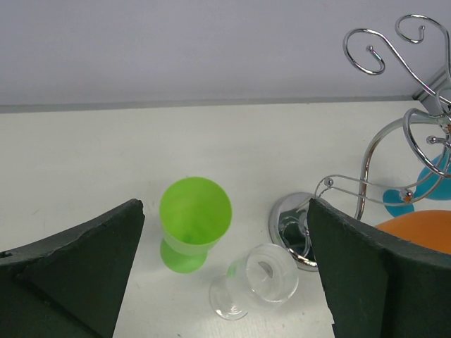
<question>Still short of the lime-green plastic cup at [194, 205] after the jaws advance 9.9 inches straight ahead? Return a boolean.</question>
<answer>False</answer>
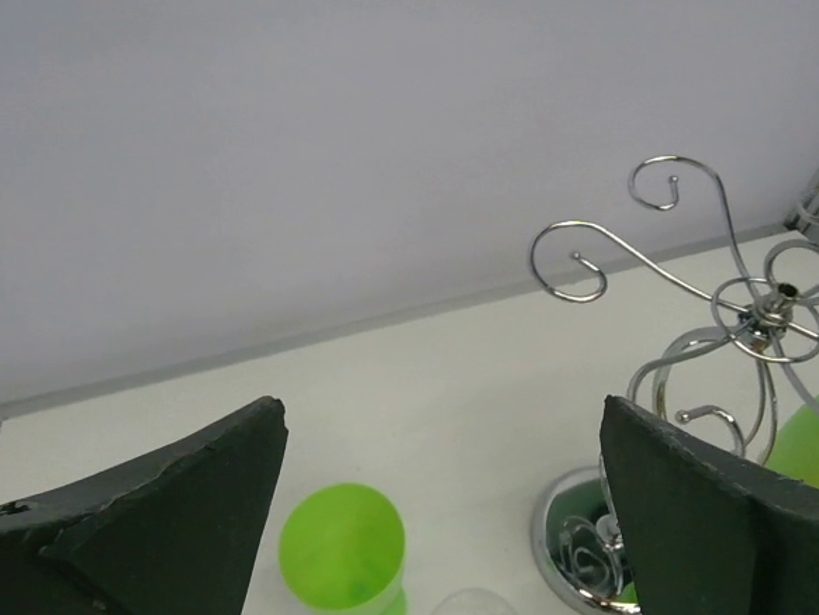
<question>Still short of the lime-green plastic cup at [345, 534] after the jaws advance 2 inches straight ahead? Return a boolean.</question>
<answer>True</answer>
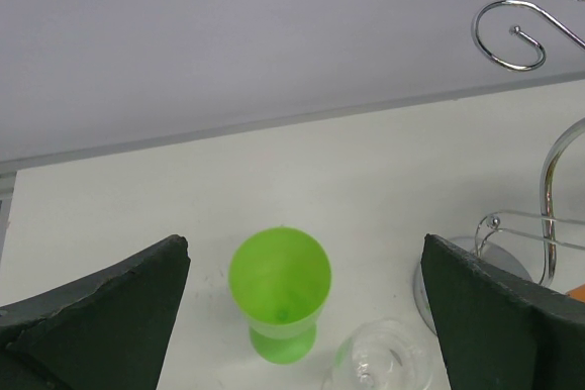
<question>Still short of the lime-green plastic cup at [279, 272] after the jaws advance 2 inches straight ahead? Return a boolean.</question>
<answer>True</answer>
